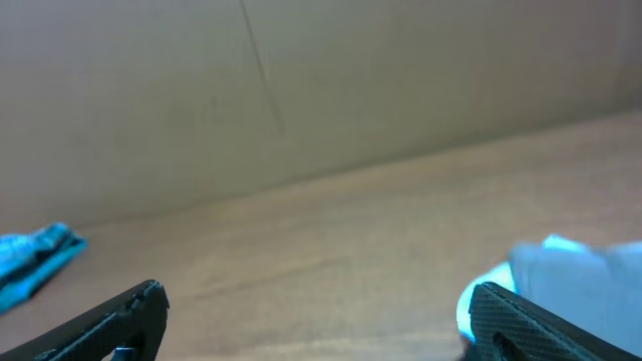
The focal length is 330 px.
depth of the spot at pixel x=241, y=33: 527 millimetres
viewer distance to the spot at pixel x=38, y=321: 459 millimetres
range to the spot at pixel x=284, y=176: 656 millimetres
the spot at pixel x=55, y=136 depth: 635 millimetres
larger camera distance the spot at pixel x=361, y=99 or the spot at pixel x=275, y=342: the spot at pixel x=361, y=99
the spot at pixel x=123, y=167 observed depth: 662 millimetres
